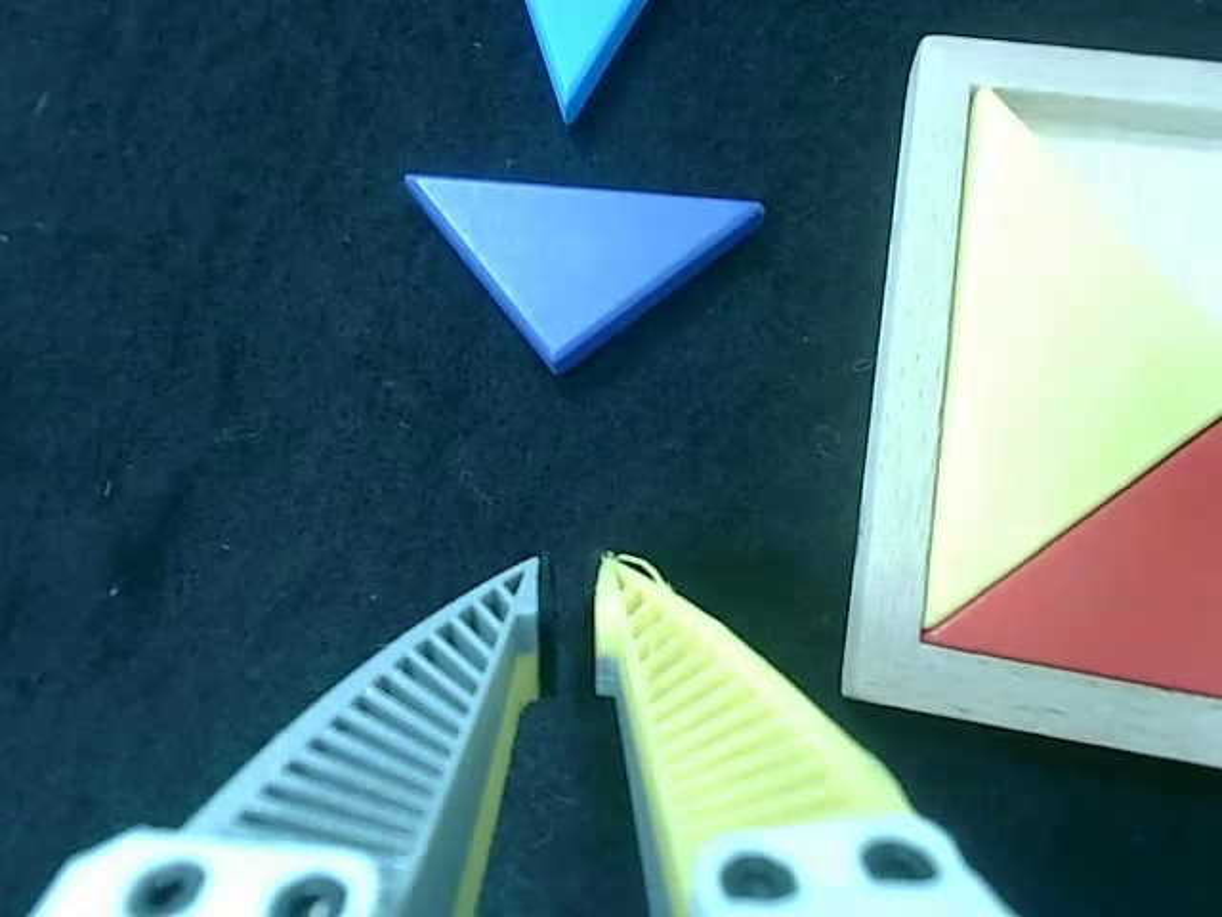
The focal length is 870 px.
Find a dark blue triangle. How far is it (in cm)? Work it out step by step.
Position in the image: (583, 258)
Opposite edges: (571, 365), (585, 190)
Span in pixels = √((585 - 571)² + (365 - 190)²) = 176 px
Actual span ≈ 3.2 cm
Distance = focal length × actual span / span in pixels = 870 × 3.2 / 176 = 15.8 cm
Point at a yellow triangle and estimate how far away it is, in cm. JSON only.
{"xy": [1068, 363], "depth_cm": 14.5}
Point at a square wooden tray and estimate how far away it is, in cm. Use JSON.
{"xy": [890, 480], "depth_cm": 14.4}
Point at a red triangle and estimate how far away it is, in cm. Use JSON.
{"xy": [1127, 574], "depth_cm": 13.7}
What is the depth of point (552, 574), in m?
0.15
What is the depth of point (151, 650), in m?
0.15
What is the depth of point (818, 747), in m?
0.09
